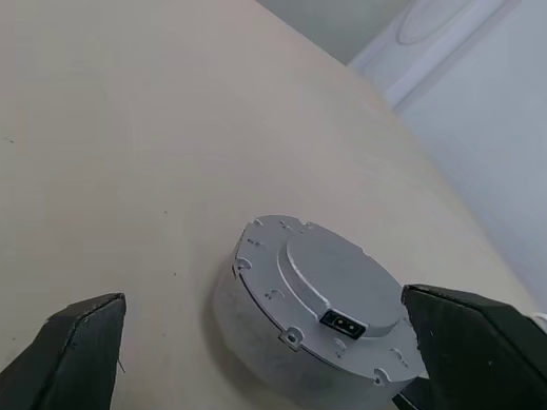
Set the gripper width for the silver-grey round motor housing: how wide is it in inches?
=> 3 in.
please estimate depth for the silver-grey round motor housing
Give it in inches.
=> 5 in.
